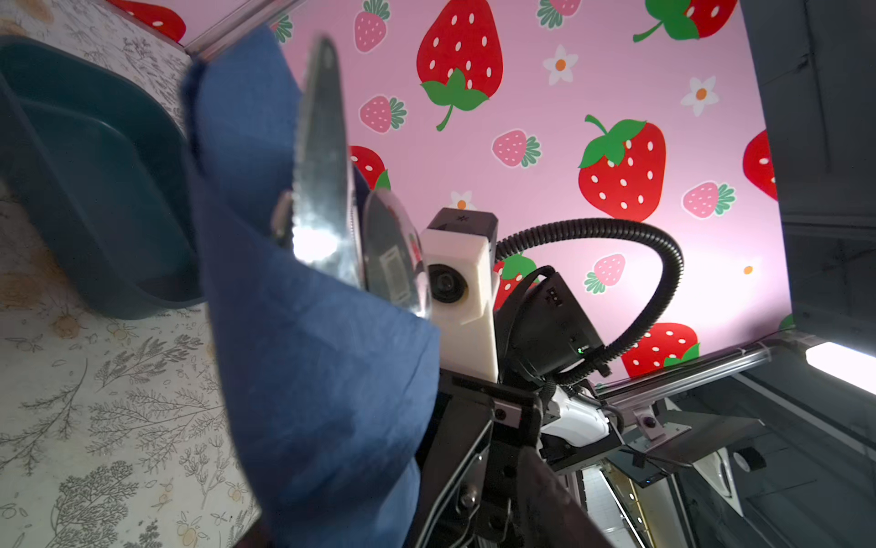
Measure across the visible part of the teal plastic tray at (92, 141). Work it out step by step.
Actual size ≈ 23.8 cm
Edges: (80, 59), (110, 316)
Apparent size = √((110 - 80)² + (316 - 59)²) = 259 px
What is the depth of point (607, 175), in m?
0.611
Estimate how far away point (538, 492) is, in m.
0.074
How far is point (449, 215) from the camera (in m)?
0.135
